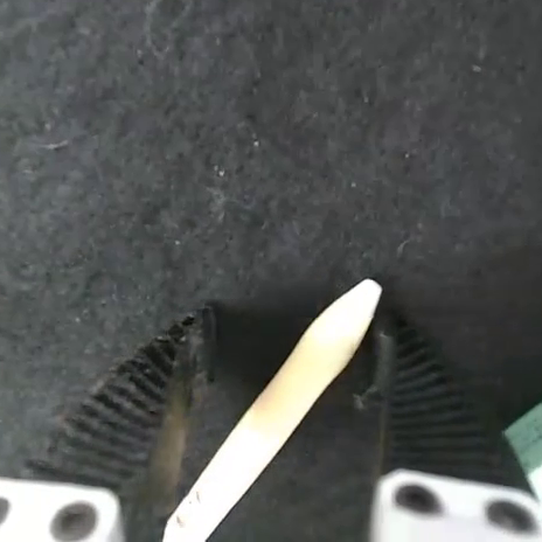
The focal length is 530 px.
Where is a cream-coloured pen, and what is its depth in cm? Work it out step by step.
Pixel: (326, 346)
Edge pixels: (255, 401), (293, 429)
Span in pixels = √((293 − 255)² + (429 − 401)²) = 47 px
Actual span ≈ 1.1 cm
Distance = focal length × actual span ÷ span in pixels = 530 × 1.1 ÷ 47 = 12.4 cm
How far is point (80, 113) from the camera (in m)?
0.108
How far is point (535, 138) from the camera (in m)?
0.104
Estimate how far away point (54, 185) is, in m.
0.115
